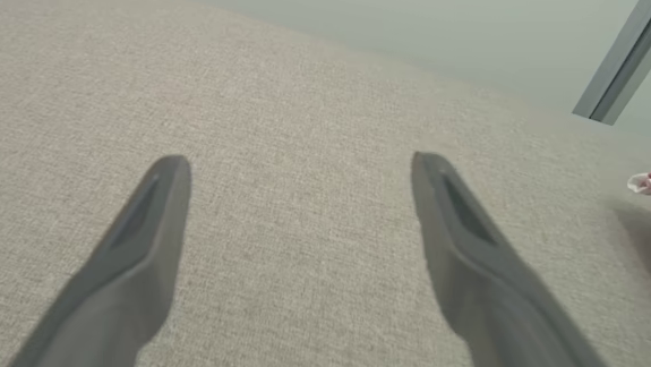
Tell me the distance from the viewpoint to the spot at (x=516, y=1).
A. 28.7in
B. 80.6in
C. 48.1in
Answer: A. 28.7in
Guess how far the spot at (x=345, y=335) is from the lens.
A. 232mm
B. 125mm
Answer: A. 232mm
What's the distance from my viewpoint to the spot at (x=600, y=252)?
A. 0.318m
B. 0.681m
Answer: A. 0.318m
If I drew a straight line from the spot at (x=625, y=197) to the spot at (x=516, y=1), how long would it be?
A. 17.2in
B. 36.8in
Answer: A. 17.2in
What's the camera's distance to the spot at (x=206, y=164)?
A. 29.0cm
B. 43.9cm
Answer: A. 29.0cm
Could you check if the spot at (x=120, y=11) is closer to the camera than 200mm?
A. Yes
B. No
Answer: B. No
